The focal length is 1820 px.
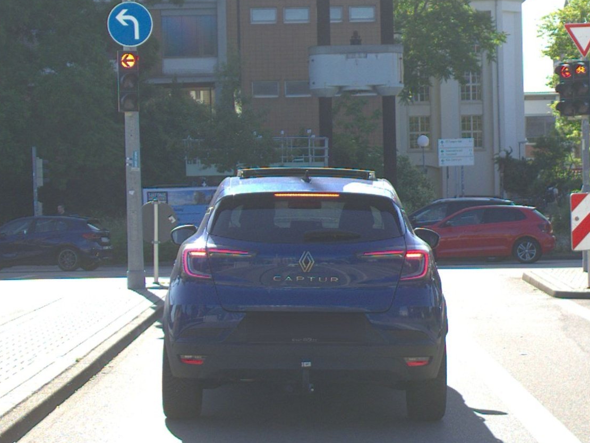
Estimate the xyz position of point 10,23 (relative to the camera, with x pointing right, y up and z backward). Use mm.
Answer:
(-9621, 6672, -61869)

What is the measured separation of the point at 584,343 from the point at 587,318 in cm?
272

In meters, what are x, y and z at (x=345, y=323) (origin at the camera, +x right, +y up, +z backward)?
(0.30, -0.60, -10.81)

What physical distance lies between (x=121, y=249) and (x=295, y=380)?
116 feet

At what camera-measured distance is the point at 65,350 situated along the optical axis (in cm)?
1540

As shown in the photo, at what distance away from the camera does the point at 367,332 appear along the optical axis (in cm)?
1081

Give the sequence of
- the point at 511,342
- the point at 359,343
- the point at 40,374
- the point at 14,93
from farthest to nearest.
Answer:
the point at 14,93 > the point at 511,342 > the point at 40,374 > the point at 359,343

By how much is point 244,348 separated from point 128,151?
53.5m

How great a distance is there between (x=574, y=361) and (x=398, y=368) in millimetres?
5272

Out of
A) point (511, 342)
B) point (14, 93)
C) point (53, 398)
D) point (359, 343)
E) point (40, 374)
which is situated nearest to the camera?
point (359, 343)

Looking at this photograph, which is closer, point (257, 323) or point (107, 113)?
point (257, 323)

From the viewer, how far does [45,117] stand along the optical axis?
64917 mm

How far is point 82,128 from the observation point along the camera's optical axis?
218 feet

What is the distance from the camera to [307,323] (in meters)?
10.8

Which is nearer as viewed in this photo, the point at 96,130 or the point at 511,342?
the point at 511,342

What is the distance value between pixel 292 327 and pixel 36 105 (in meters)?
52.1

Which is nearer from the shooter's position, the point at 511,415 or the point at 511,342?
the point at 511,415

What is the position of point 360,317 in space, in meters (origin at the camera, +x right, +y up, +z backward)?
(0.39, -0.57, -10.80)

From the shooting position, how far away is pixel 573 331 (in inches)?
742

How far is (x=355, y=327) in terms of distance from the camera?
10.8 meters

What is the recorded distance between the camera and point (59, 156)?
54.3 m

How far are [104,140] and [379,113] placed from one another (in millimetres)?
18037

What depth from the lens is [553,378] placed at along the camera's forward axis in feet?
47.1
